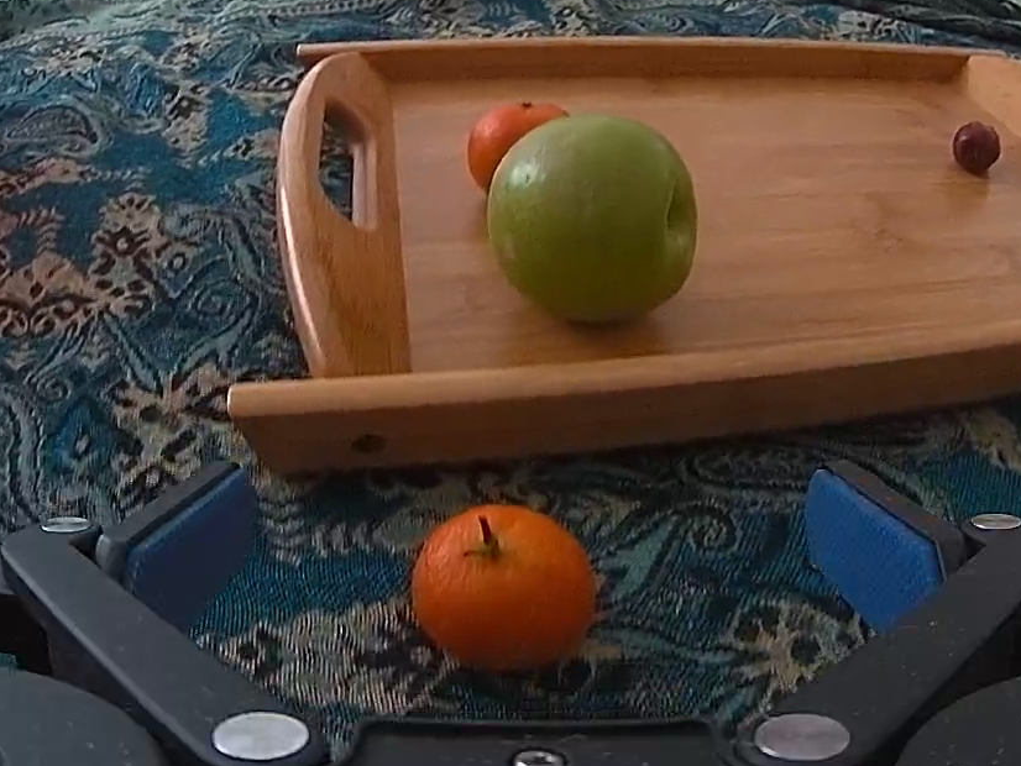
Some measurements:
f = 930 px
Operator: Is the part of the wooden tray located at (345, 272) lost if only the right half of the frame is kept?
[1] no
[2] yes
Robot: 2
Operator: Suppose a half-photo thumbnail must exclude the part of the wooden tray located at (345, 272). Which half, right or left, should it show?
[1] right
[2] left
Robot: 1
